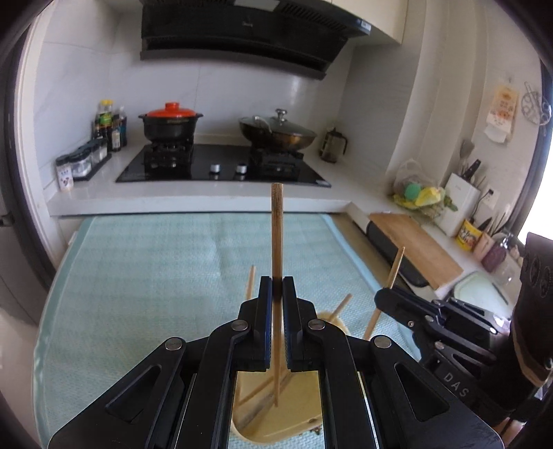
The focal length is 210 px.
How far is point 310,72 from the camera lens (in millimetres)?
837

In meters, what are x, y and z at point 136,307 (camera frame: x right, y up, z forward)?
(-0.253, -0.143, 0.312)

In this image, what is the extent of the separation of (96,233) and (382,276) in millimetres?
775

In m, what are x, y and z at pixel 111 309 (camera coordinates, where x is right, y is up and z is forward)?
(-0.300, -0.149, 0.287)

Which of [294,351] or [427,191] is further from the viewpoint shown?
[427,191]

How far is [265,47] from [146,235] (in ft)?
2.901

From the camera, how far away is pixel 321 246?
0.576 meters

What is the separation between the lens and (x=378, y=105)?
2.598 ft

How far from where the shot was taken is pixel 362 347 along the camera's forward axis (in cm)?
6.8

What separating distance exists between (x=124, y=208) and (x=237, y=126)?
0.736 metres

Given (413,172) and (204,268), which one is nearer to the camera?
(204,268)

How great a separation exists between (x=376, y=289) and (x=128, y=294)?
557mm

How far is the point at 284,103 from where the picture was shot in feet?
3.238

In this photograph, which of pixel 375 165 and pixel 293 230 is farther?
pixel 375 165

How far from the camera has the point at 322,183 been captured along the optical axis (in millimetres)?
783

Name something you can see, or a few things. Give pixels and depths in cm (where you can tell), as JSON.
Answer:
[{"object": "knife block", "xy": [461, 200]}, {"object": "cream holder", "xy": [304, 418]}, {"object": "pale green mat", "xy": [155, 276], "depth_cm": 38.0}, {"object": "red-lidded pot", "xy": [171, 122], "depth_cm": 60.1}, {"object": "brown wooden chopstick", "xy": [276, 231]}, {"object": "wooden cutting board", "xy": [414, 245], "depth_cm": 52.5}]

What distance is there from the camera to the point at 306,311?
90 mm

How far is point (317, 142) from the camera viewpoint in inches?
45.61
